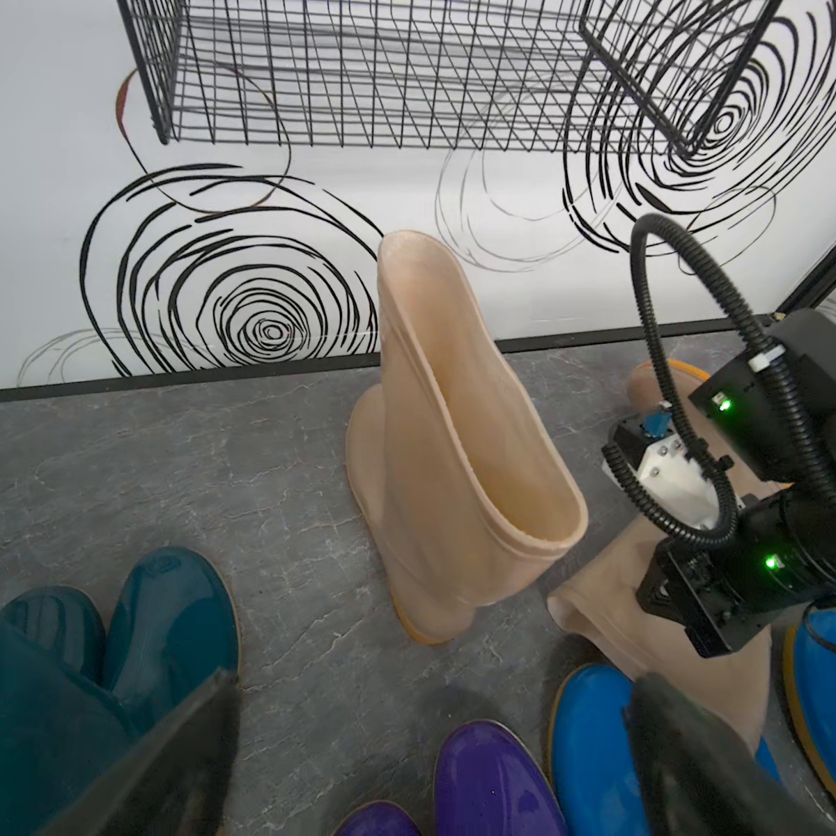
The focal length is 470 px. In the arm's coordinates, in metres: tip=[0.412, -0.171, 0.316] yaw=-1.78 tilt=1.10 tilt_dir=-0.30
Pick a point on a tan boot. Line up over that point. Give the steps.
Tan boot: at (643, 642)
Going straight down, the gripper lands at: (367, 758)
Offset right in the image ~ 0.196 m
Offset up in the image ~ 0.064 m
Image right, in the arm's axes = (cos(yaw), sin(yaw)) = (cos(-1.78), sin(-1.78)) = (-0.208, -0.978)
Image up, in the arm's axes = (-sin(yaw), cos(yaw)) = (0.978, -0.208)
Move = offset right * image right + offset up * image up = 0.196 * (-0.208, -0.978) + 0.064 * (0.978, -0.208) = (0.022, -0.205) m
Target = tip + move = (0.412, -0.171) + (0.022, -0.205) = (0.434, -0.376) m
Length of the move = sqrt(0.022**2 + (-0.205)**2) = 0.206 m
Lined up already (within 0.02 m)? 0.206 >= 0.02, so no
